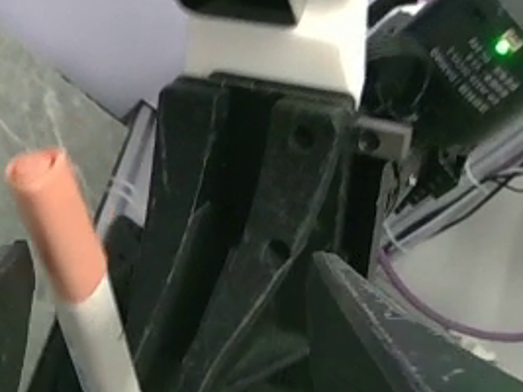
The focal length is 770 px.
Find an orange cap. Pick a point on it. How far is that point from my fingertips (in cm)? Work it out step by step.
Where the fingertips would meet: at (170, 267), depth ≈ 14.9 cm
Orange cap: at (40, 179), depth ≈ 13.6 cm
Ahead = object depth − fingertip depth = 13.6 − 14.9 = -1.3 cm
Right of the fingertips ≈ -2.3 cm
Down from the fingertips ≈ -1.7 cm
Straight-line distance = √(ahead² + right² + down²) = √((-1.3)² + (-2.3)² + (-1.7)²) = 3.1 cm
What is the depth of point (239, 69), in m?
0.249
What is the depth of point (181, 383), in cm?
20.4
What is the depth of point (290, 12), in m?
0.229
